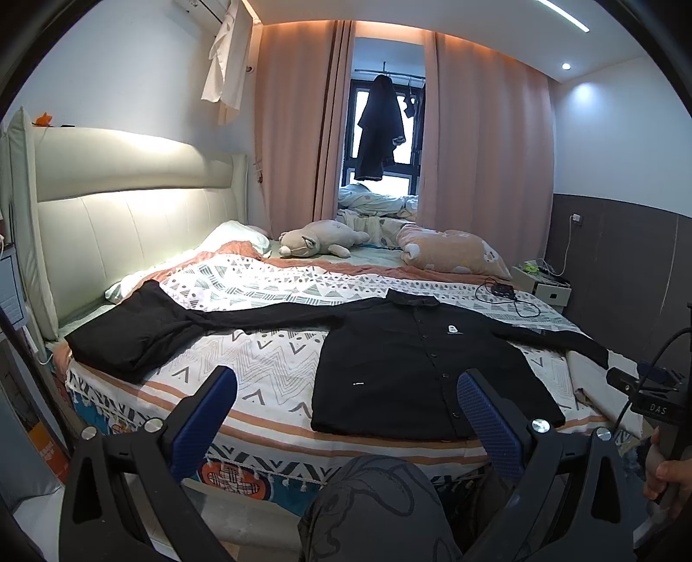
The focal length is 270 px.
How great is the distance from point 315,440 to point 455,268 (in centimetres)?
122.3

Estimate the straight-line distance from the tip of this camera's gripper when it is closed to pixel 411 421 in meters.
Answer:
0.307

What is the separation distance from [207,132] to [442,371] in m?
1.676

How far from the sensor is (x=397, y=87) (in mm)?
1976

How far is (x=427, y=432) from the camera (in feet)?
1.144

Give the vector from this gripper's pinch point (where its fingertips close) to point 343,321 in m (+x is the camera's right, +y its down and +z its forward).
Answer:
(0.002, 0.044, 0.581)

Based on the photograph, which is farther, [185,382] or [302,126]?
[302,126]

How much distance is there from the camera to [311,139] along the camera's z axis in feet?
5.424

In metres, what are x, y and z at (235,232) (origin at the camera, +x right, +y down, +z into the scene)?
(-0.630, -0.352, 1.455)

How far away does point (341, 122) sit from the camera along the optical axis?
1.595m

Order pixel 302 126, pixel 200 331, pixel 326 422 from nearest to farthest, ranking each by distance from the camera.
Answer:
1. pixel 326 422
2. pixel 200 331
3. pixel 302 126

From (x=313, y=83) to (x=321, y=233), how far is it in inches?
44.96

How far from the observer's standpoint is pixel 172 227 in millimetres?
1036

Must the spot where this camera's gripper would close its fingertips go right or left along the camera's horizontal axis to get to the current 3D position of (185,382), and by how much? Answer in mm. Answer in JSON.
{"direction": "left", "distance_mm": 287}

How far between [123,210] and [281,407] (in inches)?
36.46

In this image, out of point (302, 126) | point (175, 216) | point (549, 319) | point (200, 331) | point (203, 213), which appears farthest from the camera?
point (302, 126)

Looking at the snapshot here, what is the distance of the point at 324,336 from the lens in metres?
0.646

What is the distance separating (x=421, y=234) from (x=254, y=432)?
1365 mm

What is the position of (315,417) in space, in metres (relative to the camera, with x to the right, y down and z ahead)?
(-0.041, 0.183, 0.358)

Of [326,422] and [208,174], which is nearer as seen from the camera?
[326,422]

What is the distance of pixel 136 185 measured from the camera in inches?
31.01

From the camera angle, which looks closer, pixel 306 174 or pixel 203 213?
pixel 203 213

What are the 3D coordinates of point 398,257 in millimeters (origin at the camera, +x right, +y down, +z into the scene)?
(339, -214, 1610)

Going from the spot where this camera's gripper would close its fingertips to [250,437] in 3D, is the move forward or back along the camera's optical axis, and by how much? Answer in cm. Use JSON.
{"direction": "forward", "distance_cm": 21.4}

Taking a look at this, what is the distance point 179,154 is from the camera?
1.017 metres

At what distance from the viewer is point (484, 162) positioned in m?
1.662

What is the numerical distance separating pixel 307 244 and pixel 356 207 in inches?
29.81
